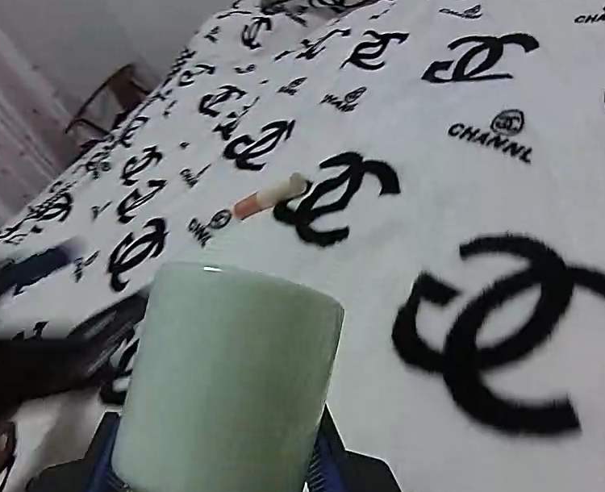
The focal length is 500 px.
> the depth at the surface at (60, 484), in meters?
Roughly 0.076 m.
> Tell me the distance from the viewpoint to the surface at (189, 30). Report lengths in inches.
About 81.0 in from the camera.
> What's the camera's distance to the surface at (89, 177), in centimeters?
Maybe 88.8 cm.
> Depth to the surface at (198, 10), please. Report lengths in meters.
Approximately 1.992 m.
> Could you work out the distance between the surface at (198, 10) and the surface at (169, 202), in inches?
67.9 in or so.
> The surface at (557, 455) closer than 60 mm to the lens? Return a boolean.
false
